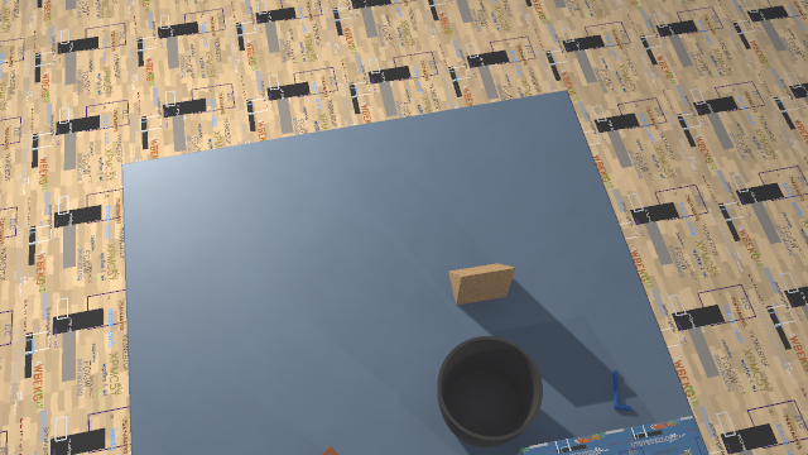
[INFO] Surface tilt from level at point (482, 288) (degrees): 90
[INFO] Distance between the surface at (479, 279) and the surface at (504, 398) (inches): 4.9
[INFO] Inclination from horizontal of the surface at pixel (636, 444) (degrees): 0
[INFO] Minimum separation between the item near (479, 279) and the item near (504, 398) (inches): 2.6
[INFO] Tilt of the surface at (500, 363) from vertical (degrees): 8
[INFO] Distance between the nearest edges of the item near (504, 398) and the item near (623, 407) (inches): 3.7
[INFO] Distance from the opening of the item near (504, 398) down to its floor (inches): 3.0
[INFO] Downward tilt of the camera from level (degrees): 62
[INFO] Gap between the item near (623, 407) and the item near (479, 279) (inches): 5.3
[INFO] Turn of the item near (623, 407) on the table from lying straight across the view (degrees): 85
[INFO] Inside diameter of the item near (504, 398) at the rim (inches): 3.6
